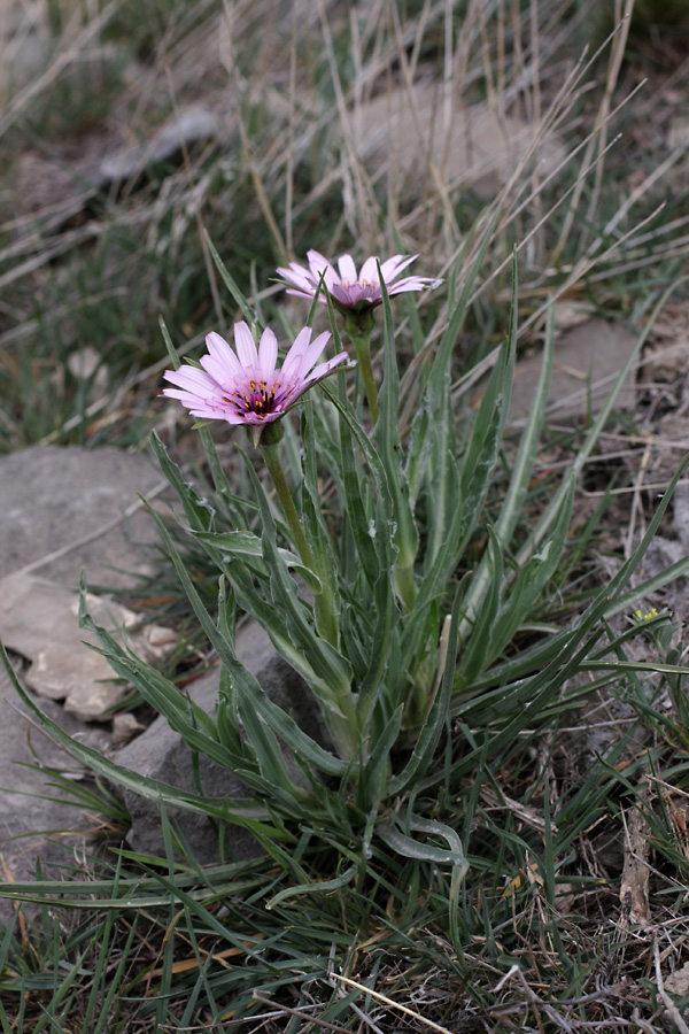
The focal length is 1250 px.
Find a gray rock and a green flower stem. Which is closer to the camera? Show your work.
Gray rock: at (213, 778), depth ≈ 37.4 cm
Green flower stem: at (302, 543), depth ≈ 32.0 cm
Comparison: 32.0 < 37.4
Closer: green flower stem
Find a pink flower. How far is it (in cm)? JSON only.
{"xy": [250, 377], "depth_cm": 30.8}
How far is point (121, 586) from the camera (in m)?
0.489
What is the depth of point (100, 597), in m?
0.478
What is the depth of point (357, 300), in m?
0.327
